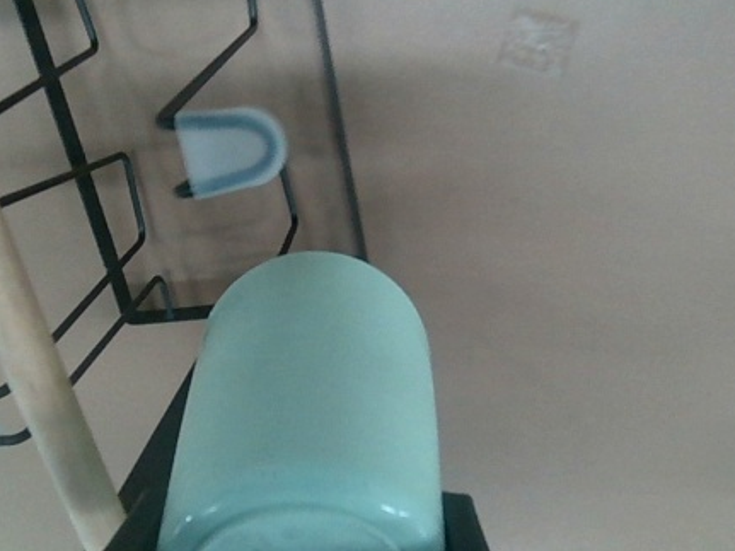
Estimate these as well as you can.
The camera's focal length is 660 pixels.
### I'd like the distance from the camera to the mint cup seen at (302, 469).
About 12.9 centimeters.

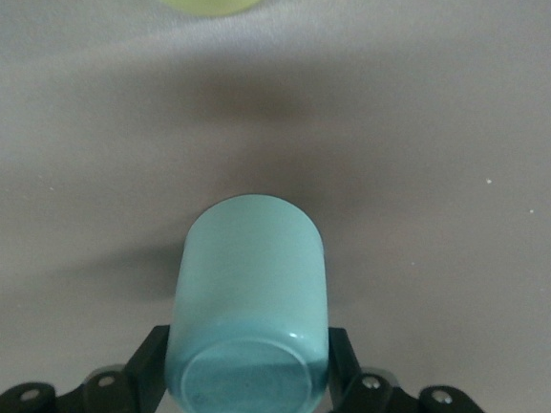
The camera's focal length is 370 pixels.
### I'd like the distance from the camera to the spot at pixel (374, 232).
About 19.5 centimeters.

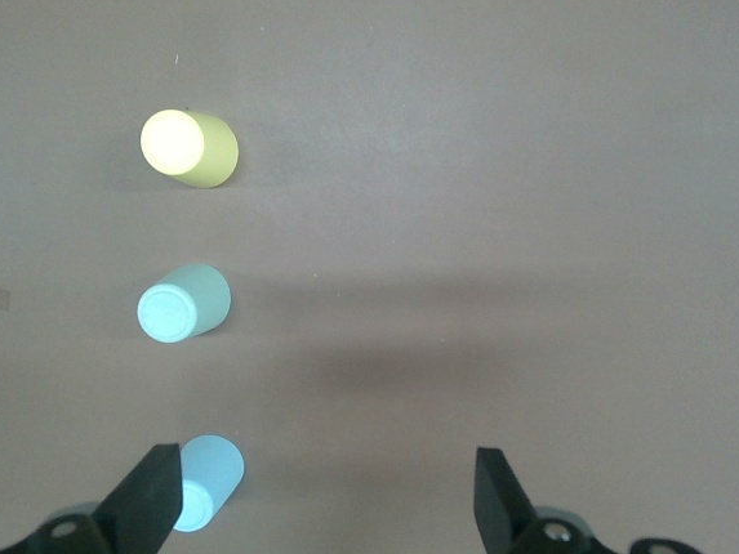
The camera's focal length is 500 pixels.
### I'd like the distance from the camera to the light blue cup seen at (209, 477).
About 50.8 centimeters.

